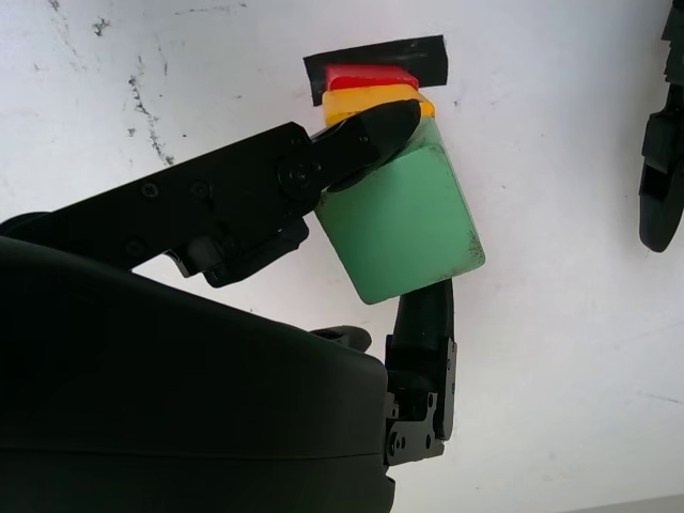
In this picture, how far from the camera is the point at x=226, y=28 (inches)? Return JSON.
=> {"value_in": 9.6}
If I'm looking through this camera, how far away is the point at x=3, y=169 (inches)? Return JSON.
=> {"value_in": 11.0}
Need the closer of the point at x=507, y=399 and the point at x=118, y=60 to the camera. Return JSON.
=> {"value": "point at x=118, y=60"}
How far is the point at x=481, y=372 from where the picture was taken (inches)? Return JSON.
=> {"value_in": 16.1}
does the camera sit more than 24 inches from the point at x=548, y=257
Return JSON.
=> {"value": false}
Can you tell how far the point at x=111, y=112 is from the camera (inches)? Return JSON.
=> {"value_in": 10.4}
